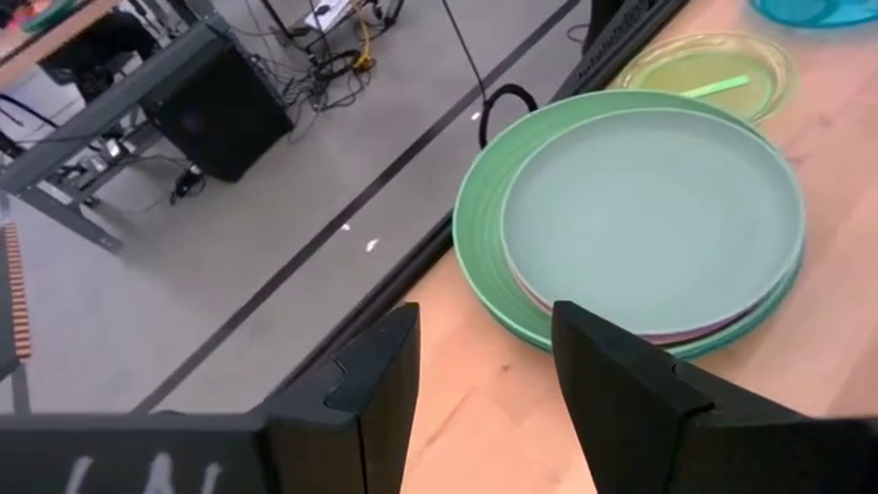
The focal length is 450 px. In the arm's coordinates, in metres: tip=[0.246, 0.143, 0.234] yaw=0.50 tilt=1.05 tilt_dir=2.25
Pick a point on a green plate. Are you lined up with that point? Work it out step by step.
Green plate: at (653, 213)
Going straight down, the gripper lands: below the picture
Error right in the picture ≈ 0.100 m
Error up in the picture ≈ 0.178 m
Picture right, in the arm's axes = (cos(yaw), sin(yaw)) = (cos(0.50), sin(0.50)) = (0.878, 0.479)
Picture up, in the arm's axes = (-sin(yaw), cos(yaw)) = (-0.479, 0.878)
Move = error right × picture right + error up × picture up = 0.100 × (0.878, 0.479) + 0.178 × (-0.479, 0.878) = (0.003, 0.204) m
Goal = tip + move = (0.246, 0.143) + (0.003, 0.204) = (0.249, 0.347) m
Length of the move = √(0.003² + 0.204²) = 0.204 m
Lined up (within 0.02 m)? 0.204 ≥ 0.02, so no
